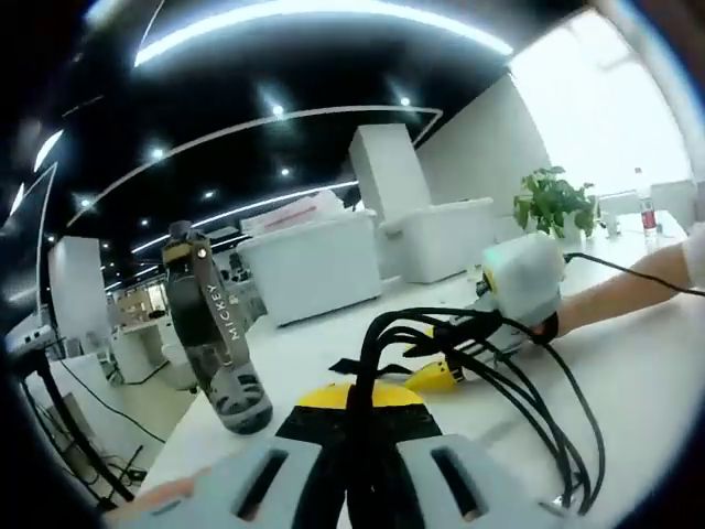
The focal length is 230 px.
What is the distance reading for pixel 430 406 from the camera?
19.4 centimetres

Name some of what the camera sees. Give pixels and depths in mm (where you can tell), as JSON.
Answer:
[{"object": "bottle", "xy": [215, 342], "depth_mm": 174}, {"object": "cable", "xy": [485, 364]}]

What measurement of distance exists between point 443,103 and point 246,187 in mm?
3879

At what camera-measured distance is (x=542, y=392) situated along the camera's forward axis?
14.1 cm

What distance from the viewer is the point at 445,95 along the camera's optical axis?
8.241 feet

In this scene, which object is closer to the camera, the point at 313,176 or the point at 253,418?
the point at 253,418

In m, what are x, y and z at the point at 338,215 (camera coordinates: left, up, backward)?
(0.064, 0.154, -0.664)

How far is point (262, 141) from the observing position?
2903 millimetres

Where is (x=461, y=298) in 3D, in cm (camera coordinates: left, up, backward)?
(-23.0, -6.8, -49.8)

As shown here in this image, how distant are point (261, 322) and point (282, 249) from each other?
34.5 cm

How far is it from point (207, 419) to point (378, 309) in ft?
1.595

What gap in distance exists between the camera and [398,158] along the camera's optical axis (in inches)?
116.84

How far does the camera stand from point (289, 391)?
11.19 inches

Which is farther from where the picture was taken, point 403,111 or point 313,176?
point 313,176

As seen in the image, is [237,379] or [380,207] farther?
[380,207]

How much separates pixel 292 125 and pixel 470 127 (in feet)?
8.638

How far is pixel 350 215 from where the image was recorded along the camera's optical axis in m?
0.669

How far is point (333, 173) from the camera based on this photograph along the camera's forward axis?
4698 mm
